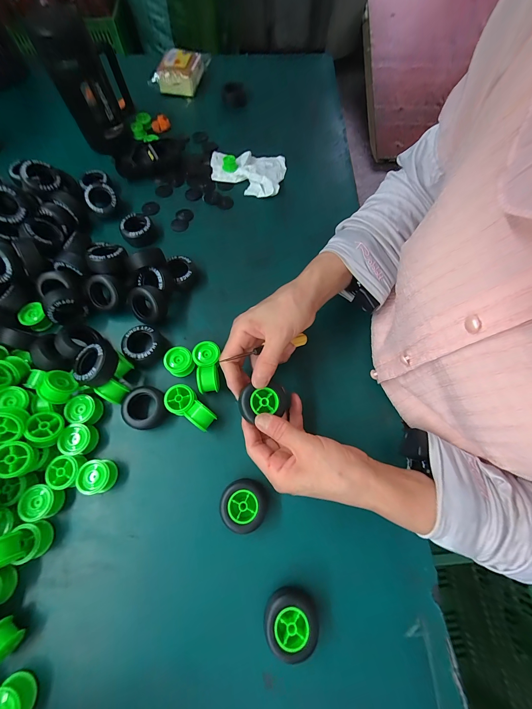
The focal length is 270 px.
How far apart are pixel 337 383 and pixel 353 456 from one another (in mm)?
132

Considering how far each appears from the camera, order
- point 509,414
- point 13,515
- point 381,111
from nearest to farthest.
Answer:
point 509,414 < point 13,515 < point 381,111

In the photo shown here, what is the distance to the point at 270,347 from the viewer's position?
0.279 metres

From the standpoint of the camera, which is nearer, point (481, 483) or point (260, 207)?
point (481, 483)

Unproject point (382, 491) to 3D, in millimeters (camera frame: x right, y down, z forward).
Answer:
(97, 115, 227)

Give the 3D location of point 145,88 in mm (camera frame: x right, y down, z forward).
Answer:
(-225, -496, 508)

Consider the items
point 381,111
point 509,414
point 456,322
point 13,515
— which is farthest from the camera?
point 381,111

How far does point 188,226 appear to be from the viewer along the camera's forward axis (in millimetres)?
437

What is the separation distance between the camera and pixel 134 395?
31.9cm

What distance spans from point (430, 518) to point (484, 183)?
25.6 centimetres

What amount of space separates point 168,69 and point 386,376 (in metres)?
0.655

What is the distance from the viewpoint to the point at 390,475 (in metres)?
0.243

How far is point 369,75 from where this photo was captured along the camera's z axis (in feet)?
4.493

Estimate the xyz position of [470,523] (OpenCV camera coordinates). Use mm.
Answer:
(168, 139, 223)

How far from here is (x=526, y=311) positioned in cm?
16.5

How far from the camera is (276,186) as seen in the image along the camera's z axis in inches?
17.73

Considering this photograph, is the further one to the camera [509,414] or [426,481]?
[426,481]

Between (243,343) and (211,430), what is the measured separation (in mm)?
116

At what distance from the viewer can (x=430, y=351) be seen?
22.5cm

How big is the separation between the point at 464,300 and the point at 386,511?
0.592ft

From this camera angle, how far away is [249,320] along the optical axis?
0.950ft

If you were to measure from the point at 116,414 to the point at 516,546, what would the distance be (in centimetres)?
40.6

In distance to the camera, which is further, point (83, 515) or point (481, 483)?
point (83, 515)
